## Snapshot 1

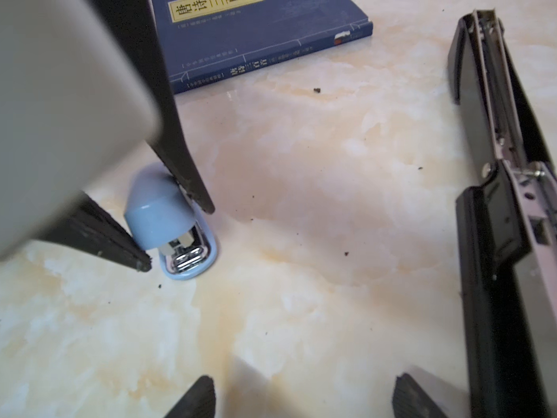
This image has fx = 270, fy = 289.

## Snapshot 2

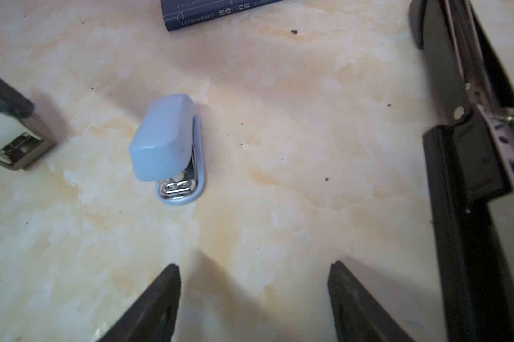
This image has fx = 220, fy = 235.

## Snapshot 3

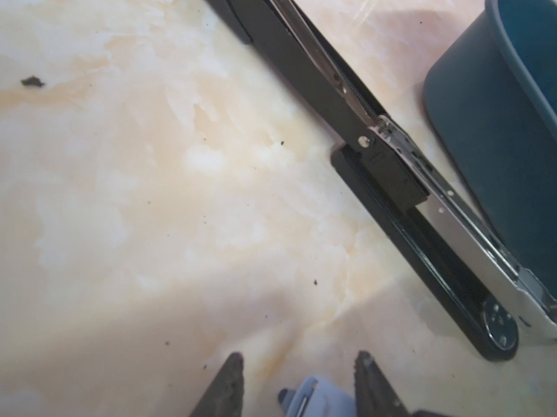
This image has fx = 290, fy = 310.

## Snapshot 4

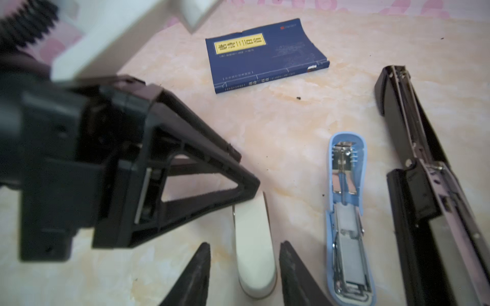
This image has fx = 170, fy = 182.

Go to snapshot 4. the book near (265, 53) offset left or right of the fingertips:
Right: 4.2 cm
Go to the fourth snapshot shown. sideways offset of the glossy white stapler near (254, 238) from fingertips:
Right: 0.8 cm
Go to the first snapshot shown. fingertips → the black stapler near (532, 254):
9.3 cm
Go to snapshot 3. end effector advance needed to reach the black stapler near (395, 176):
7.7 cm
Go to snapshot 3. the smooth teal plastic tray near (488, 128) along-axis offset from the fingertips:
12.2 cm
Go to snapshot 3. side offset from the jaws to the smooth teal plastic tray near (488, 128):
Right: 12.5 cm
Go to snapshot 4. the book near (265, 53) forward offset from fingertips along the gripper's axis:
27.8 cm
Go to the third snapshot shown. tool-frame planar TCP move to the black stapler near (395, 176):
Right: 5.2 cm, then up: 3.3 cm
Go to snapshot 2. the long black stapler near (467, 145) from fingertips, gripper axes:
Right: 10.3 cm, then up: 4.4 cm, then forward: 3.0 cm
